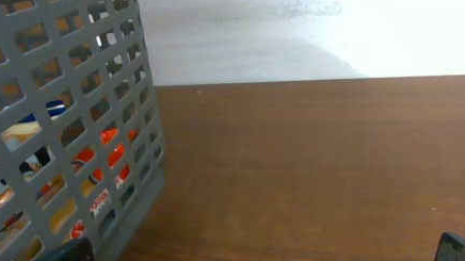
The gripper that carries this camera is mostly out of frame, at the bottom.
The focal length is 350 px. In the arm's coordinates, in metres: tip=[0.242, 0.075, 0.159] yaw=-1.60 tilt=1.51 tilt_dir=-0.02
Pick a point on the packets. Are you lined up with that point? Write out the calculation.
Packets: pixel (117, 156)
Where the gripper would land if lowered vertically: below the picture
Gap right in the picture: about -0.145 m
Gap up in the picture: about 0.191 m
Picture right, in the arm's axes = (cos(yaw), sin(yaw)) = (cos(-1.60), sin(-1.60)) = (-0.029, -1.000)
Picture up, in the arm's axes = (-sin(yaw), cos(yaw)) = (1.000, -0.029)
Move = gap right * picture right + gap up * picture up = -0.145 * (-0.029, -1.000) + 0.191 * (1.000, -0.029) = (0.195, 0.139) m
New position = tip + move = (0.242, 0.075) + (0.195, 0.139) = (0.437, 0.214) m
Length of the move = sqrt(0.195^2 + 0.139^2) = 0.239 m
Lined up (within 0.02 m)? 0.239 >= 0.02, so no
